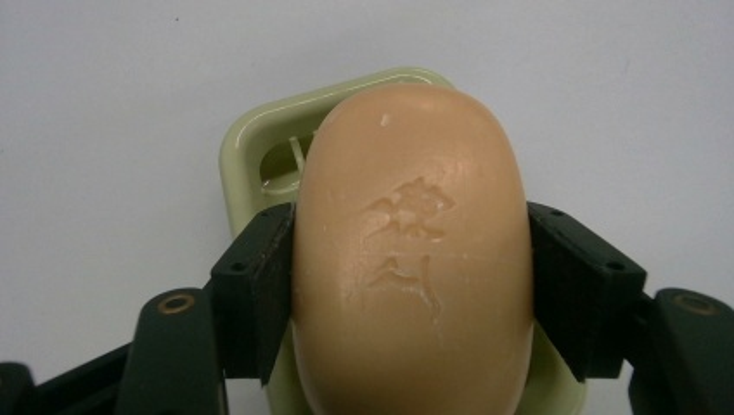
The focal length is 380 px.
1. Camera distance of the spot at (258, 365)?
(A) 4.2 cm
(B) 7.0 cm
B
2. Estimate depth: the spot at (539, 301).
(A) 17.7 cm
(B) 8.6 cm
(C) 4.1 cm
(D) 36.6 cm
B
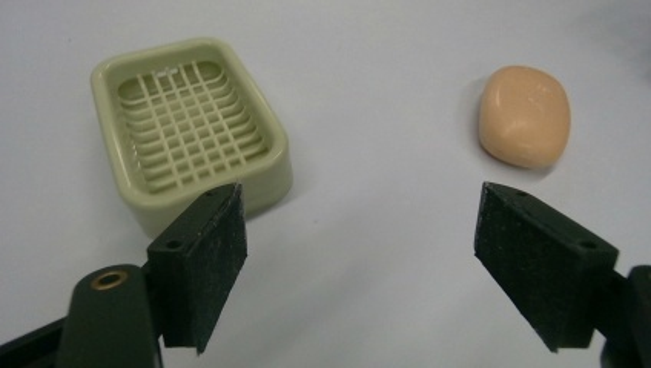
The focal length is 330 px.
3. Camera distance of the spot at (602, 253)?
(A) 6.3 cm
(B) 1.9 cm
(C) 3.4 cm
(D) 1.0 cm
A
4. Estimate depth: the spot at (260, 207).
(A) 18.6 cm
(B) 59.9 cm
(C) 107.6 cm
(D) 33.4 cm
A
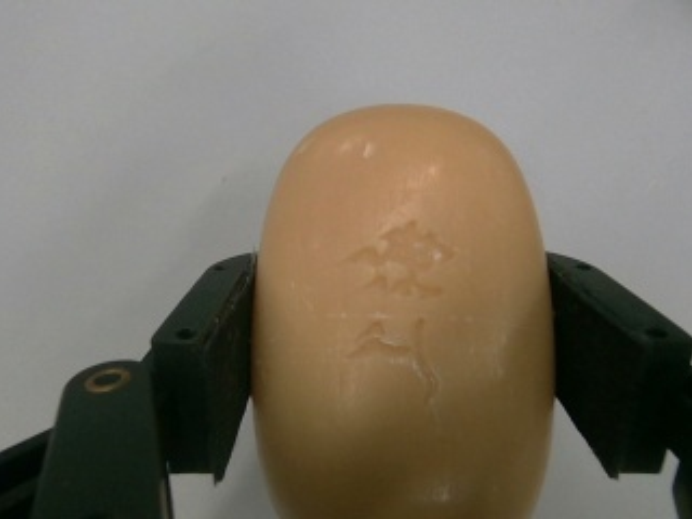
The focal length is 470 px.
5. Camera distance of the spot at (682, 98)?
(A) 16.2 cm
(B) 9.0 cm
A
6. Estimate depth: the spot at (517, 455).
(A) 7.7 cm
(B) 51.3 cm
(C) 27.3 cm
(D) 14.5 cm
A
